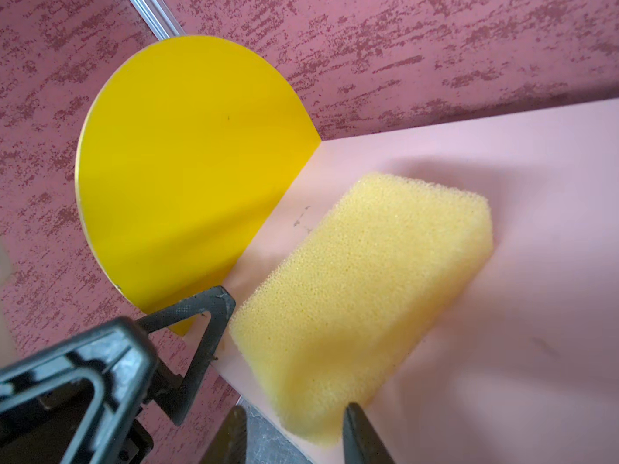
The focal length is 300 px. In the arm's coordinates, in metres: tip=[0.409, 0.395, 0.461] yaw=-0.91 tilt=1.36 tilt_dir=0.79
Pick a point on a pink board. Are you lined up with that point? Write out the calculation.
Pink board: pixel (541, 415)
Where the gripper would land if lowered vertically: (307, 436)
Offset right in the picture ≈ 0.070 m
Offset up in the picture ≈ -0.001 m
Picture right, in the arm's axes = (cos(yaw), sin(yaw)) = (cos(-0.91), sin(-0.91)) = (0.614, -0.790)
Picture up, in the arm's axes = (-sin(yaw), cos(yaw)) = (0.790, 0.614)
Move = offset right × picture right + offset up × picture up = 0.070 × (0.614, -0.790) + (-0.001) × (0.790, 0.614) = (0.042, -0.056) m
Goal = tip + move = (0.409, 0.395) + (0.042, -0.056) = (0.451, 0.339) m
Distance to move = √(0.042² + (-0.056)²) = 0.070 m
Lined up (within 0.02 m)? 0.070 ≥ 0.02, so no
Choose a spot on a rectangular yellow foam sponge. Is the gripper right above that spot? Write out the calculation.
Rectangular yellow foam sponge: pixel (328, 326)
Where the gripper would land if lowered vertically: (307, 436)
Offset right in the picture ≈ 0.015 m
Offset up in the picture ≈ 0.034 m
Picture right, in the arm's axes = (cos(yaw), sin(yaw)) = (cos(-0.91), sin(-0.91)) = (0.614, -0.790)
Picture up, in the arm's axes = (-sin(yaw), cos(yaw)) = (0.790, 0.614)
Move = offset right × picture right + offset up × picture up = 0.015 × (0.614, -0.790) + 0.034 × (0.790, 0.614) = (0.036, 0.009) m
Goal = tip + move = (0.409, 0.395) + (0.036, 0.009) = (0.445, 0.404) m
Distance to move = √(0.036² + 0.009²) = 0.037 m
Lined up (within 0.02 m)? 0.037 ≥ 0.02, so no
